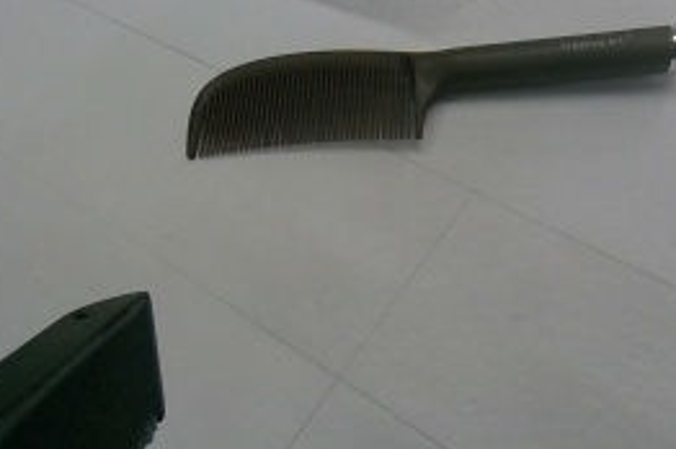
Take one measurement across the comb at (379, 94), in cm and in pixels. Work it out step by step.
Physical size ≈ 20.9 cm
Edge pixels: (190, 110), (666, 70)
Apparent size = √((666 − 190)² + (110 − 70)²) = 478 px
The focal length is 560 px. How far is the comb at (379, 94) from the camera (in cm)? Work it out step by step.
Depth = focal length × physical size ÷ apparent size = 560 × 20.9 ÷ 478 = 24.5 cm
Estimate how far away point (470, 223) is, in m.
0.222
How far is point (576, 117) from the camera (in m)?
0.239
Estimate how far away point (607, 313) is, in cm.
20.0
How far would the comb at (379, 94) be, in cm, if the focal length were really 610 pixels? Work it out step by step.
Depth = focal length × physical size ÷ apparent size = 610 × 20.9 ÷ 478 = 26.7 cm
